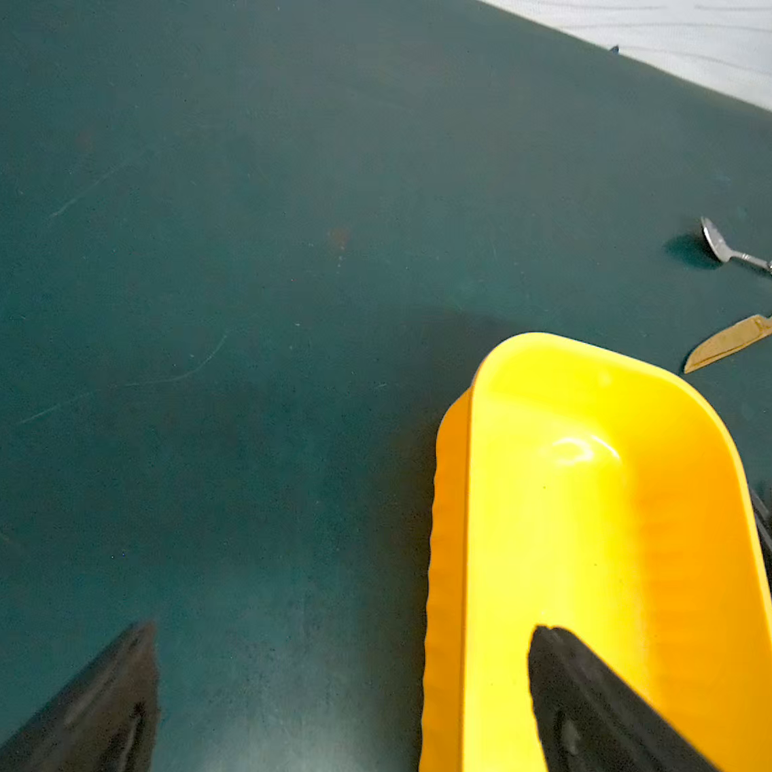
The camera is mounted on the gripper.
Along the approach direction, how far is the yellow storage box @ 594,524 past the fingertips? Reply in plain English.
Counting only the direction the gripper points, the yellow storage box @ 594,524 is ahead of the jaw tips by 15.5 cm.
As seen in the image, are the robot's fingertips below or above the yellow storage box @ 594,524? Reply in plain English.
In the image, the robot's fingertips are below the yellow storage box @ 594,524.
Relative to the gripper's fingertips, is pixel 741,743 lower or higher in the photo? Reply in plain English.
Pixel 741,743 is lower in the photo.
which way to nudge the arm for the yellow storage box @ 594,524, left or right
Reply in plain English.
With respect to the fingers, the yellow storage box @ 594,524 is located on the right.
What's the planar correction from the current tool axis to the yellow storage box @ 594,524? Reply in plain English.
To line the gripper up with the yellow storage box @ 594,524 in its own frame, it should move 15.0 cm to the right and 10.4 cm down.
